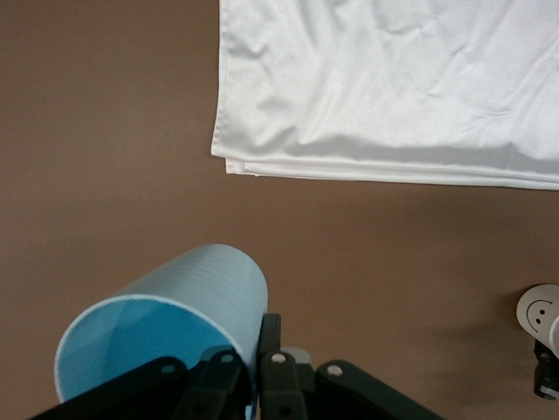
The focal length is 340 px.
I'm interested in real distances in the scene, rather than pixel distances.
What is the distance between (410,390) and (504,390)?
158mm

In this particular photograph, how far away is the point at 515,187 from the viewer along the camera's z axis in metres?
0.51

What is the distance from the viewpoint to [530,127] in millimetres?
483

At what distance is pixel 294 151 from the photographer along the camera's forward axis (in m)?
0.51

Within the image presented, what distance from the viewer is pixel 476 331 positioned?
55.7 centimetres

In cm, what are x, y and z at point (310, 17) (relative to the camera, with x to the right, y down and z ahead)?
(4.0, -27.5, 47.3)

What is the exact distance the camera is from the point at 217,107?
0.51 m

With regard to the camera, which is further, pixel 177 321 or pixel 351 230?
pixel 351 230

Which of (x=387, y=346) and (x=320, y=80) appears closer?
(x=320, y=80)

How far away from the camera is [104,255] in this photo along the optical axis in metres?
0.57

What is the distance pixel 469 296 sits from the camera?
54.5 centimetres

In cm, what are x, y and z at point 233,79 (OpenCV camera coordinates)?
(-7.2, -19.8, 49.7)

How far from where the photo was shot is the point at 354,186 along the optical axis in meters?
0.52

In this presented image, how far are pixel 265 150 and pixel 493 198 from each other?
1.162ft

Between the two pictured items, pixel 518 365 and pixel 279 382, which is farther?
pixel 518 365

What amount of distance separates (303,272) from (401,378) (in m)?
0.26

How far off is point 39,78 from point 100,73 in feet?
0.32
